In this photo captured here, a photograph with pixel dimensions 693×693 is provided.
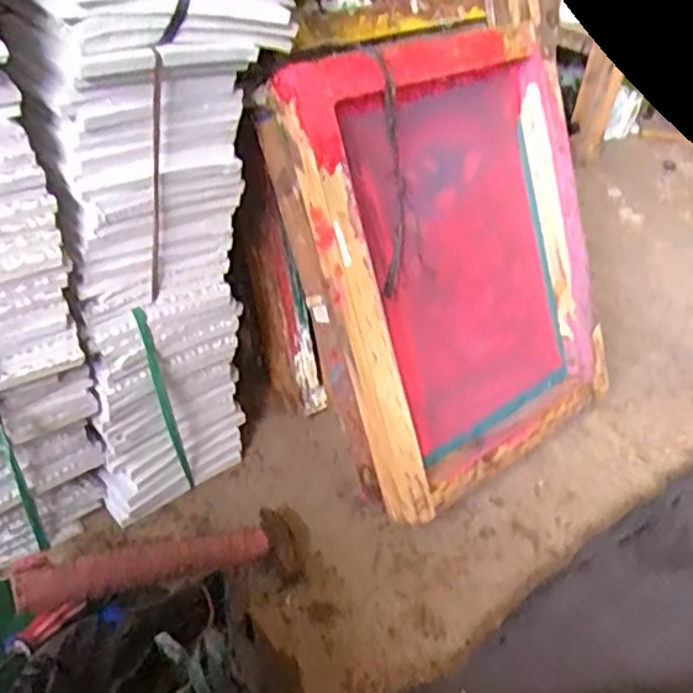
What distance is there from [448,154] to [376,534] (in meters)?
0.426

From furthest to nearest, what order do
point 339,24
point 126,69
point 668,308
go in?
point 668,308 → point 339,24 → point 126,69

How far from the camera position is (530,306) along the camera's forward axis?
89.0 centimetres

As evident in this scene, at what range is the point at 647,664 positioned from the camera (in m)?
0.681

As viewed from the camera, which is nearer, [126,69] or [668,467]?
[126,69]

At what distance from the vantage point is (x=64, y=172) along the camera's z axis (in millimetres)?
556

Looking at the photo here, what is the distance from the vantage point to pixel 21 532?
698mm

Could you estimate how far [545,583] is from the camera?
28.58 inches

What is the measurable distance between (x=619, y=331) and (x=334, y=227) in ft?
1.985

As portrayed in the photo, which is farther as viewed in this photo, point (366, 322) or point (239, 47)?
point (366, 322)

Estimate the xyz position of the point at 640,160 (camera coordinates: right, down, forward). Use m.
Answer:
(0.598, -0.377, 1.450)

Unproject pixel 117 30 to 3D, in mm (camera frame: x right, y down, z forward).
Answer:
(-164, -226, 510)

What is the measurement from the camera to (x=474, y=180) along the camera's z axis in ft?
2.709

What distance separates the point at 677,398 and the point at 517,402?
0.815ft

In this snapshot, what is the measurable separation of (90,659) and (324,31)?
0.592m

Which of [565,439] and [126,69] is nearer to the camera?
[126,69]

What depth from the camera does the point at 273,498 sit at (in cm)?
82.3

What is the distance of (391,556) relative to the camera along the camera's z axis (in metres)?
0.760

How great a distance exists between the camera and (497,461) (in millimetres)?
818

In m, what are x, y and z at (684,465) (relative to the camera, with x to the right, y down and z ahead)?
(0.405, 0.142, 0.853)

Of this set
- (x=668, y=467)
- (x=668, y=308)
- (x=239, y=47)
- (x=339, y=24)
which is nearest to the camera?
(x=239, y=47)

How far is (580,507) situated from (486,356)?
202 millimetres

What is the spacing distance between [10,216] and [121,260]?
0.354ft
